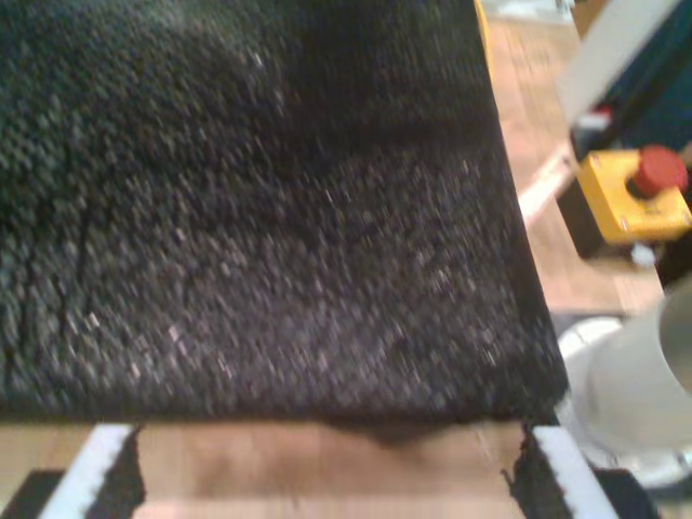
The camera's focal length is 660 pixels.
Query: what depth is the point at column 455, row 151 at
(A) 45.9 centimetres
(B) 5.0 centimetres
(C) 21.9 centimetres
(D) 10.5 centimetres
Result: (A)
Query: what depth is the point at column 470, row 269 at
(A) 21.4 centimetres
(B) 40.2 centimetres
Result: (B)
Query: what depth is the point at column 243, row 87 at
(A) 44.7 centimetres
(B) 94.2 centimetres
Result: (A)
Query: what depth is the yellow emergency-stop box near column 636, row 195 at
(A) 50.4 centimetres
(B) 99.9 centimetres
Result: (A)
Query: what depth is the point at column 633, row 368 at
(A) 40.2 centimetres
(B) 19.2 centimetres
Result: (A)
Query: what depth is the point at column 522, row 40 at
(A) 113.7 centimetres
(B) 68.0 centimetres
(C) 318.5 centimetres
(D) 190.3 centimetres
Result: (B)
